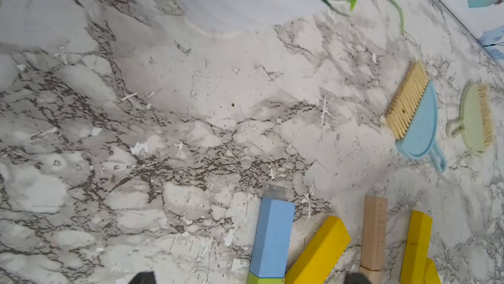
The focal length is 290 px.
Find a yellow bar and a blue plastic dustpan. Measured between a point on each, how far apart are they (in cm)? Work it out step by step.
Yellow bar: at (310, 270), depth ≈ 27.0 cm
Blue plastic dustpan: at (419, 143), depth ≈ 40.9 cm
Difference across the image ≈ 21.0 cm
Depth difference = 40.9 − 27.0 = 13.9 cm
Straight-line distance = √(difference across the image² + depth difference²) = √(21.0² + 13.9²) = 25.2 cm
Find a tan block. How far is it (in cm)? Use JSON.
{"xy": [376, 206], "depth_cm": 33.5}
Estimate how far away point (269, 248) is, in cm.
24.6
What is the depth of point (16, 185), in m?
0.167
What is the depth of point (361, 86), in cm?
34.9
